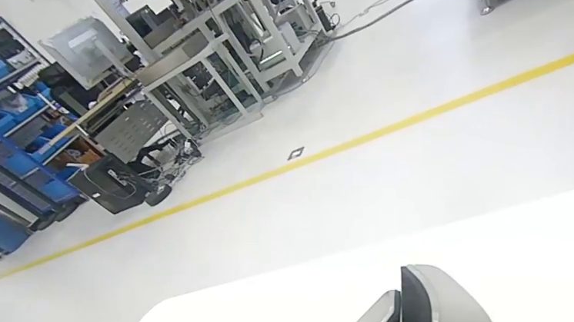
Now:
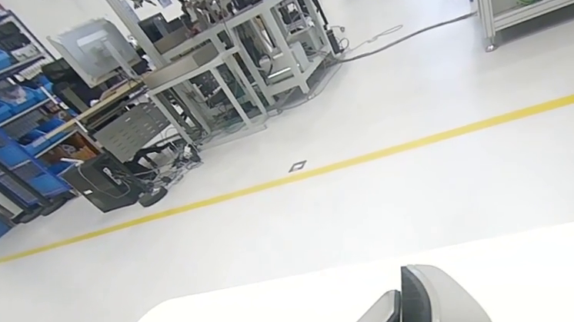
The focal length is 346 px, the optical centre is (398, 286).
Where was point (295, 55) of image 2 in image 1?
[285, 37]
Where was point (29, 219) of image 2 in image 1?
[45, 226]
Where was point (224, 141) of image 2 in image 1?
[222, 133]
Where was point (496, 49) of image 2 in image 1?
[492, 11]
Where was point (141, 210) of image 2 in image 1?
[149, 209]
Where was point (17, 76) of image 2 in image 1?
[16, 84]
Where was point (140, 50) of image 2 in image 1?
[131, 46]
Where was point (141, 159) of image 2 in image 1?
[144, 158]
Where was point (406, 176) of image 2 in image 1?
[405, 155]
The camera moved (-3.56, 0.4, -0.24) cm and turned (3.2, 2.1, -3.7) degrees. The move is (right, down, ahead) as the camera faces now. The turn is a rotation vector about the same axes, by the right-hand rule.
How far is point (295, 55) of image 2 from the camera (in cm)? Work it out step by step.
Same point in image 1: (285, 37)
Lens distortion: small
Corrected for the turn = (285, 37) rotated by (-3.2, -2.1, 3.7) degrees = (291, 56)
Shift in x = 291 - 295 = -4 px, too small to triangulate
Depth by eye: about 331.9 cm
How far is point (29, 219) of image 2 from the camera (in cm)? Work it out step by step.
Same point in image 1: (45, 226)
Lens distortion: small
Corrected for the turn = (45, 226) rotated by (-3.2, -2.1, 3.7) degrees = (26, 220)
Shift in x = 26 - 29 = -3 px, too small to triangulate
Depth by eye: about 398.2 cm
